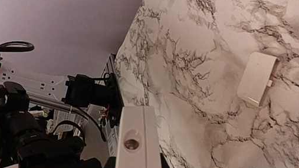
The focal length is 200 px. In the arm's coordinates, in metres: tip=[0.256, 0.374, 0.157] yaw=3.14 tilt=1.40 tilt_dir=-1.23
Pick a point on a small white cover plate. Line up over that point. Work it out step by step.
Small white cover plate: at (257, 78)
Spot straight below the gripper: (271, 161)
Gap right in the picture ~ 0.020 m (measured in the arm's xy plane; from this camera angle, the point appears left of the landing spot)
Gap up in the picture ~ 0.083 m
Picture right, in the arm's axes = (cos(yaw), sin(yaw)) = (cos(3.14), sin(3.14)) = (-1.000, 0.002)
Picture up, in the arm's axes = (-sin(yaw), cos(yaw)) = (-0.002, -1.000)
Move = gap right * picture right + gap up * picture up = 0.020 * (-1.000, 0.002) + 0.083 * (-0.002, -1.000) = (-0.020, -0.083) m
New position = tip + move = (0.256, 0.374) + (-0.020, -0.083) = (0.236, 0.291) m
Distance to move = sqrt((-0.020)**2 + (-0.083)**2) = 0.085 m
Lined up to begin with (within 0.02 m)? 0.085 >= 0.02, so no
